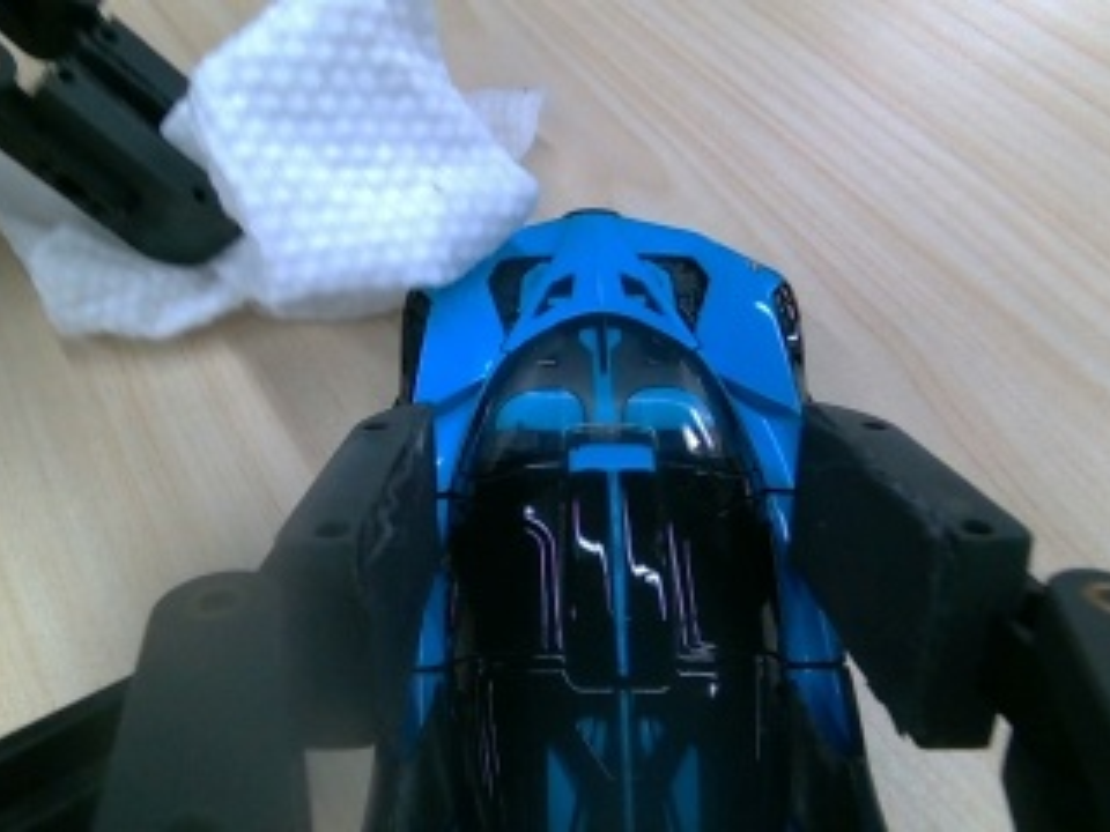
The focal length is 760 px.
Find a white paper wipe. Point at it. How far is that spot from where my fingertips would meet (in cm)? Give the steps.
Where the fingertips would meet: at (609, 459), depth ≈ 11.2 cm
White paper wipe: at (376, 185), depth ≈ 13.2 cm
Ahead = object depth - fingertip depth = 13.2 - 11.2 = 2.0 cm
Right of the fingertips ≈ -3.9 cm
Down from the fingertips ≈ -4.7 cm
Distance = √(ahead² + right² + down²) = √(2.0² + (-3.9)² + (-4.7)²) = 6.4 cm
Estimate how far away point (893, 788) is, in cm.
11.3
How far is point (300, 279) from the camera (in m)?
0.130
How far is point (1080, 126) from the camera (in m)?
0.176
